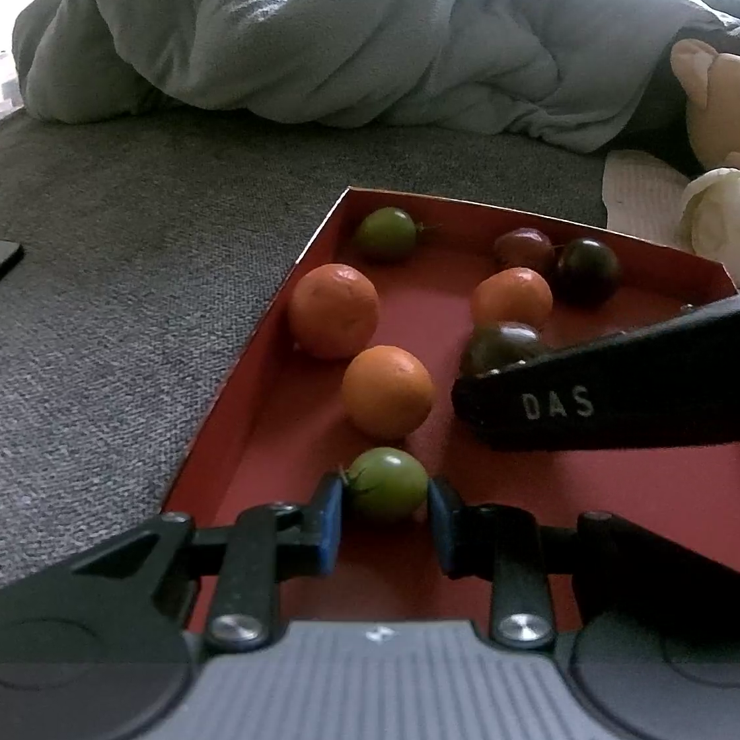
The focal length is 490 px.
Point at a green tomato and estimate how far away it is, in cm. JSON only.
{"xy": [389, 482], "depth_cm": 14.8}
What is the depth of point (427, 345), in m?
0.227
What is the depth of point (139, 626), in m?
0.054
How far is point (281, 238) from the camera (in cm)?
28.1
